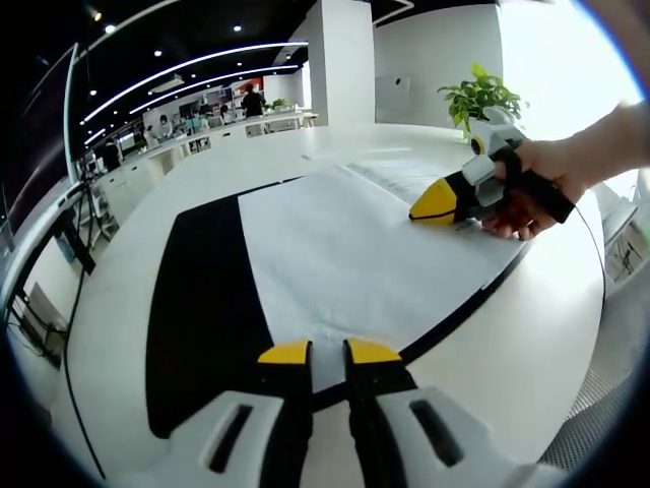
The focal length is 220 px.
Which is farther out, the surface at (x=361, y=95) or the surface at (x=395, y=203)?
surface at (x=361, y=95)
what is distance of the surface at (x=300, y=203) to the camera
Report lengths in millimeters. Digits only.
267
Now find how far the surface at (x=361, y=95) is from the surface at (x=395, y=203). Report lengths in millimeters. Digits only.
2994
Which has the larger distance to the camera, the surface at (x=340, y=299) or the surface at (x=394, y=372)?
surface at (x=340, y=299)
Which is nearer to the camera, would you say: the surface at (x=434, y=124) or the surface at (x=425, y=203)?
surface at (x=425, y=203)
The surface at (x=425, y=203) is how far from the surface at (x=340, y=299)? Report lengths in millimeters. Digits only.
127
